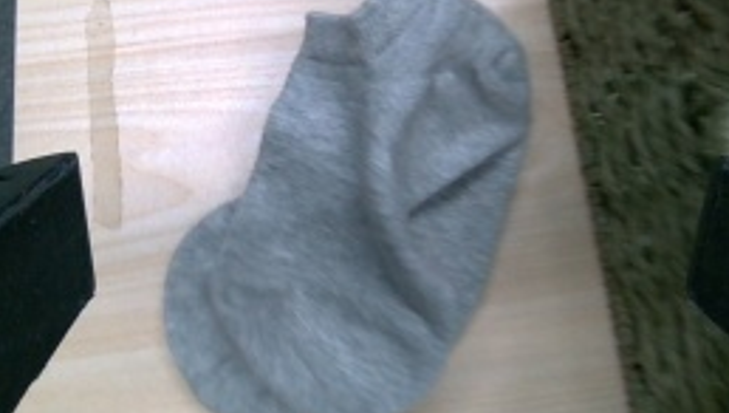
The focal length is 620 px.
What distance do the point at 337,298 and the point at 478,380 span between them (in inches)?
1.96

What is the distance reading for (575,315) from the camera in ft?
0.64

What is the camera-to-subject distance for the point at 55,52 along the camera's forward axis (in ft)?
0.70

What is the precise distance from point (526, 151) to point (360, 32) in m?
0.07

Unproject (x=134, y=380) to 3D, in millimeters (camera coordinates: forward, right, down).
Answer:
(189, -71, 53)

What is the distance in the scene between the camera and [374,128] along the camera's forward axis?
0.651 feet

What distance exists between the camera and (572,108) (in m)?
0.21

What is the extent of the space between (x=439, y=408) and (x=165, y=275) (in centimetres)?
9.5

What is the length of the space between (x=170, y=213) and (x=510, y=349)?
0.383ft

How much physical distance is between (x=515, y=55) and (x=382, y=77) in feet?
0.16

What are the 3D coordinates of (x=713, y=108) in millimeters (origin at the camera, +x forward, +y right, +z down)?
(136, 77, -22)

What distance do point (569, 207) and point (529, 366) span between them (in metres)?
0.05

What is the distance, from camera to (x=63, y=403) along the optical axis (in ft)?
0.61

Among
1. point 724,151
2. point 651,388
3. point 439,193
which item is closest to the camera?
point 724,151

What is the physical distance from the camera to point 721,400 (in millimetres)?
146

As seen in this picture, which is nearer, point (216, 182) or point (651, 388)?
point (651, 388)

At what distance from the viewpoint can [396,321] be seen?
194 millimetres

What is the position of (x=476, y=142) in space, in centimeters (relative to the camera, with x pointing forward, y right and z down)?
(20.7, 3.7, -2.2)

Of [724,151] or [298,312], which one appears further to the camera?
[298,312]

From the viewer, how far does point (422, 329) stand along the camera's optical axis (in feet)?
0.64

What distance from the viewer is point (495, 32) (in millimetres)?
212

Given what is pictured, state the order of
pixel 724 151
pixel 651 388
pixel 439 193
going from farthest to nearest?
1. pixel 439 193
2. pixel 651 388
3. pixel 724 151

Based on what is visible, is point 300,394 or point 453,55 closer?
point 300,394
